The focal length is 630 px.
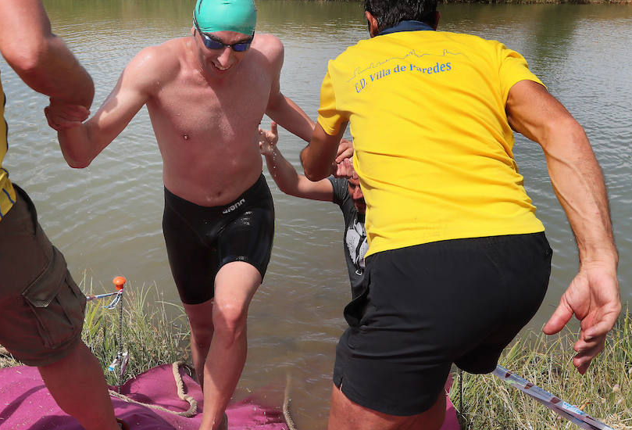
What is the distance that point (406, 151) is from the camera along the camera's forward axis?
2052 mm

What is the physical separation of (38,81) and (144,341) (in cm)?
279

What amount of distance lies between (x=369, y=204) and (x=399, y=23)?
76cm

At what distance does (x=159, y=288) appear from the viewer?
5.76 meters

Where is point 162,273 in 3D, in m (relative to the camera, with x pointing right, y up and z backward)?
(-1.48, -0.56, -5.98)

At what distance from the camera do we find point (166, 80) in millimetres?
2938

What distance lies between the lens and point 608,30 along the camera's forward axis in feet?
73.9

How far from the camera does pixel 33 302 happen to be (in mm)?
1963

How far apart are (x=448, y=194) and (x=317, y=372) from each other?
120 inches

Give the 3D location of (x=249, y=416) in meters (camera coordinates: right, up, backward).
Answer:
(-0.44, -1.28, -4.10)

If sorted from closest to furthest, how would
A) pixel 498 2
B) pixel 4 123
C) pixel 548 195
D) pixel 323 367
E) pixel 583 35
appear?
pixel 4 123 < pixel 323 367 < pixel 548 195 < pixel 583 35 < pixel 498 2

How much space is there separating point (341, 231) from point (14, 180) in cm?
398

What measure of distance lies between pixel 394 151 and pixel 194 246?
1521mm

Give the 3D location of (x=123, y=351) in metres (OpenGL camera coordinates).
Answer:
(-1.20, -0.85, -3.85)

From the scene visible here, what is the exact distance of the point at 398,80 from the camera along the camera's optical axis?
7.00 ft

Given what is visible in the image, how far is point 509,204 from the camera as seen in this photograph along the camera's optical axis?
2.02 meters

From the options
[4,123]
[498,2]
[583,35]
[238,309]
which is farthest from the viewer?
[498,2]

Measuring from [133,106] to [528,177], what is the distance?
6.77 m

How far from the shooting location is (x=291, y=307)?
5.59m

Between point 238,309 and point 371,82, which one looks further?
point 238,309

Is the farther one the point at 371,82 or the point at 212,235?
the point at 212,235

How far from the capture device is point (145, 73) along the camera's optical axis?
9.30ft
